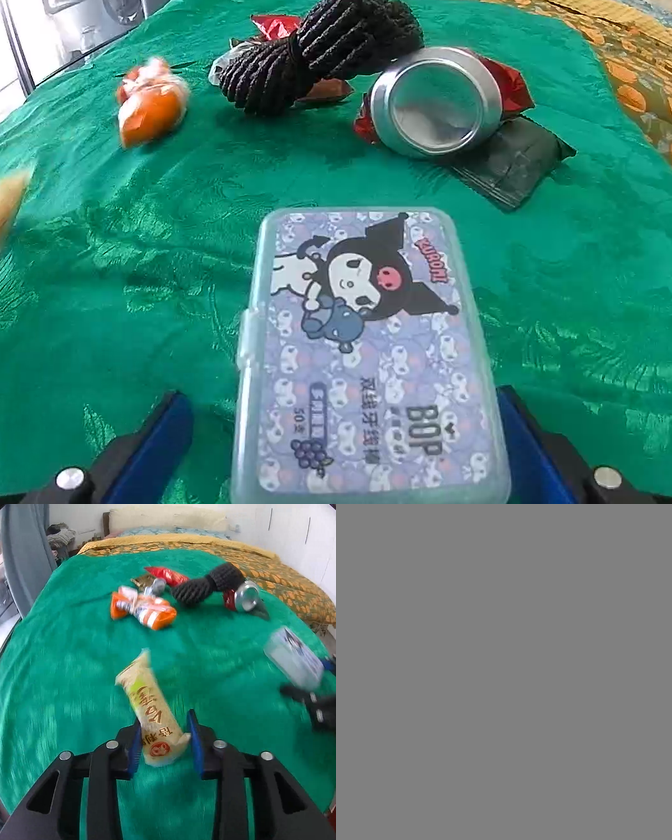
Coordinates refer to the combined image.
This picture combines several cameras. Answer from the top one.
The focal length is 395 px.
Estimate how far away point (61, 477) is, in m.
0.062
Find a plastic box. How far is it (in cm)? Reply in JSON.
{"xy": [369, 371], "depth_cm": 8.5}
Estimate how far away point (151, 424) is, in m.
0.086
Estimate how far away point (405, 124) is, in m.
0.179
